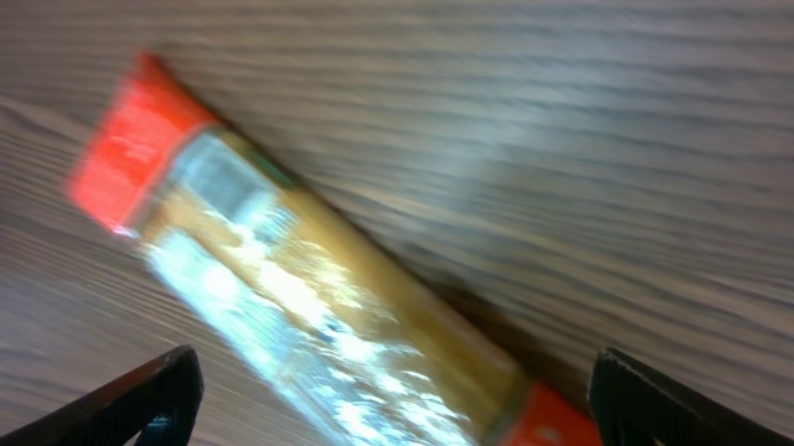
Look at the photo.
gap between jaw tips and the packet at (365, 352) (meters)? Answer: 0.073
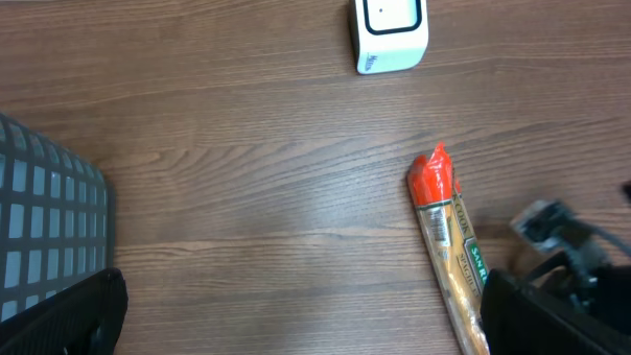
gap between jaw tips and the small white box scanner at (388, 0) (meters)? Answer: 0.426
